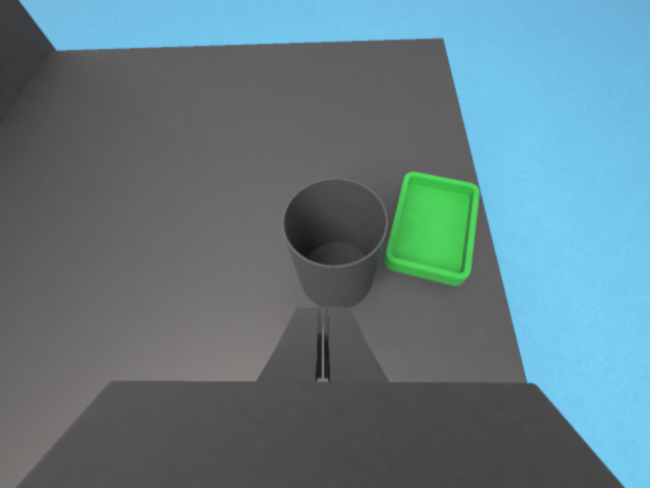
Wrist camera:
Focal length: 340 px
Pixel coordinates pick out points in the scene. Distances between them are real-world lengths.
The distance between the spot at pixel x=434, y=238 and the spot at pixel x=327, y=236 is 12.1 cm.
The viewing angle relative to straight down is 29 degrees.
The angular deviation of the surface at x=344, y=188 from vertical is 1 degree.
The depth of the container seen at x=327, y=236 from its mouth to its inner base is 10.8 cm.
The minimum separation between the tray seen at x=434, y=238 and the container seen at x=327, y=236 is 1.4 cm.
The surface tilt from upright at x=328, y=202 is 1 degree.
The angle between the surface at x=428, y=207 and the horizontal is 0 degrees.
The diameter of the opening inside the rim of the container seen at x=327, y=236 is 8.2 cm.
